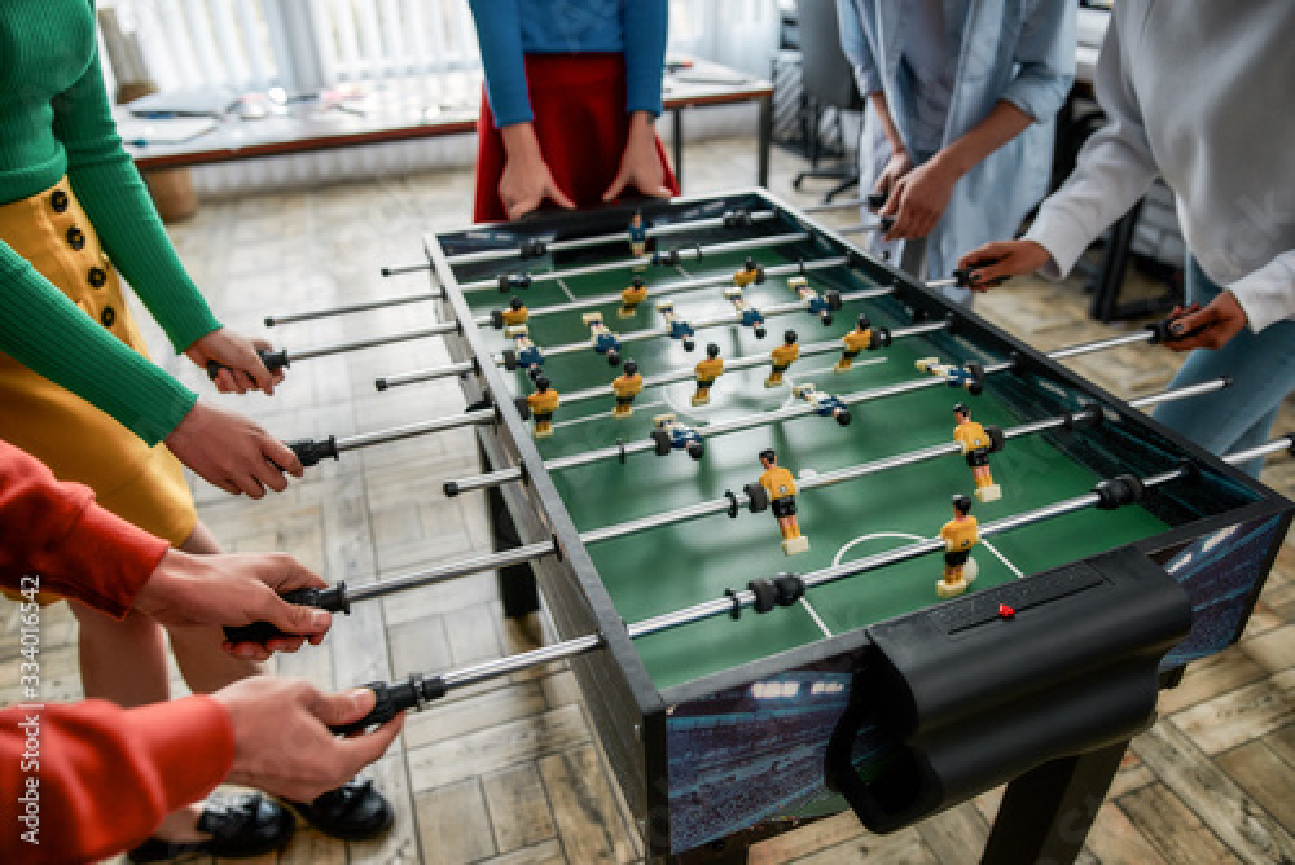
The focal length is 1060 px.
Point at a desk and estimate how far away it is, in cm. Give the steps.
Position in the image: (413, 117)
Opposite edges: (128, 138), (770, 91)
Span in the image = sqrt((770 - 128)**2 + (138 - 91)**2) = 644 px
Physical span ~ 186.2 cm
Depth = focal length * physical span / span in the image = 1060 * 186.2 / 644 = 306.5 cm
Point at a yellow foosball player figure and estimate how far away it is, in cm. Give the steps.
Position in the image: (783, 501)
Opposite edges: (765, 449), (799, 552)
Span in the image = sqrt((799 - 765)**2 + (552 - 449)**2) = 108 px
Physical span ~ 11.4 cm
Depth = focal length * physical span / span in the image = 1060 * 11.4 / 108 = 111.9 cm
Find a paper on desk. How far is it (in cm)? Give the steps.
Position in the image: (164, 130)
Opposite edges: (117, 133), (216, 125)
Span in the image = sqrt((216 - 117)**2 + (133 - 125)**2) = 99 px
Physical span ~ 26.6 cm
Depth = focal length * physical span / span in the image = 1060 * 26.6 / 99 = 284.8 cm
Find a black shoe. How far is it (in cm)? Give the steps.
Position in the image: (348, 811)
Opposite edges: (286, 801), (394, 811)
Span in the image = sqrt((394 - 286)**2 + (811 - 801)**2) = 108 px
Physical span ~ 15.7 cm
Depth = focal length * physical span / span in the image = 1060 * 15.7 / 108 = 154.1 cm
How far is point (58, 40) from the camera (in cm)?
114.7
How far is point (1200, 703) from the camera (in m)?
1.695
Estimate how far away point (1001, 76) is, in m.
1.825
